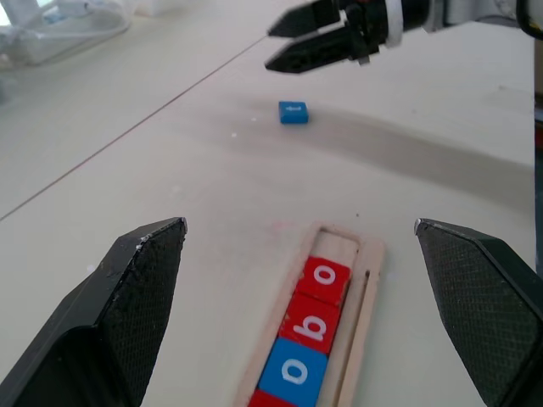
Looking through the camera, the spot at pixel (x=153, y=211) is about 27.1 centimeters away.
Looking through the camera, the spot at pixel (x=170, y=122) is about 35.5 centimeters away.
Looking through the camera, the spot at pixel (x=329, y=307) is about 20.9 centimeters away.
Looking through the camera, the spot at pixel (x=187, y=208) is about 27.5 centimeters away.
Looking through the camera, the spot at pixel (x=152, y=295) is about 7.6 centimeters away.
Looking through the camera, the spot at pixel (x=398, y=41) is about 27.2 centimeters away.
